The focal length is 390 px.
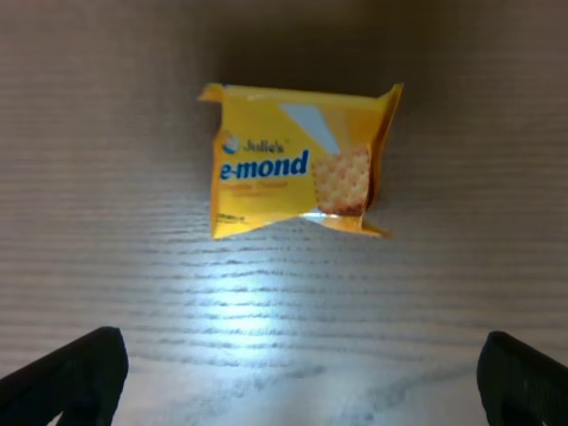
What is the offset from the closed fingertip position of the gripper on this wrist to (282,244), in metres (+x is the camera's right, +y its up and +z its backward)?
(-0.004, 0.020, -0.074)

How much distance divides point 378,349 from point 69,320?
0.144 m

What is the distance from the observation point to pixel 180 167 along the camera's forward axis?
16.4 cm

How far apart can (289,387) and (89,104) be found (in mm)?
154

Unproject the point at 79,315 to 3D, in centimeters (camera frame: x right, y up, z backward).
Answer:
(-9.3, -4.7, -17.9)

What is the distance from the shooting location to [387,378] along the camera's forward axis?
181 mm

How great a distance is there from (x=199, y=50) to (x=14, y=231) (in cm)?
11.3

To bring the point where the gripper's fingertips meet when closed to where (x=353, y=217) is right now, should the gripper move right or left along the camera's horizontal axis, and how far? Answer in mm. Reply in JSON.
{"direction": "right", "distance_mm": 22}

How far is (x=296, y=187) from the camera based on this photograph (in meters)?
0.136

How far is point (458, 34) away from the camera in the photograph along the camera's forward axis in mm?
150

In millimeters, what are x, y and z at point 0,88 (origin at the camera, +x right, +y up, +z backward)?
(-115, 51, -159)

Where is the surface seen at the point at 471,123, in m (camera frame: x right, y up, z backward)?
(0.078, 0.037, -0.157)

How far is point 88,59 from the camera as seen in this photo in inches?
6.15

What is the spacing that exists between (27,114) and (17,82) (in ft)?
0.042

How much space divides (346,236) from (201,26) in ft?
0.341

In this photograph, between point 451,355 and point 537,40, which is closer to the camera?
point 537,40

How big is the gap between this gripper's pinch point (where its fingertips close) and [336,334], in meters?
0.088

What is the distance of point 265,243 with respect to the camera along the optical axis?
0.556 ft

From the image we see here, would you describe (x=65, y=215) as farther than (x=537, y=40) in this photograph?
Yes

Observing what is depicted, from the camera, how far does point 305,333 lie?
0.178m

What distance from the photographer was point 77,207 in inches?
6.64

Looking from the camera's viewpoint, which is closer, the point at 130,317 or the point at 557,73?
the point at 557,73

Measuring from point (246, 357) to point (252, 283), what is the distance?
1.48 inches

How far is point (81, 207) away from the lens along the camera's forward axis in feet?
0.553

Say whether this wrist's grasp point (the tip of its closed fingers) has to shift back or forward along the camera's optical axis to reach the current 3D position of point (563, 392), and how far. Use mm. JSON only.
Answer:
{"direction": "back", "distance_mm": 32}
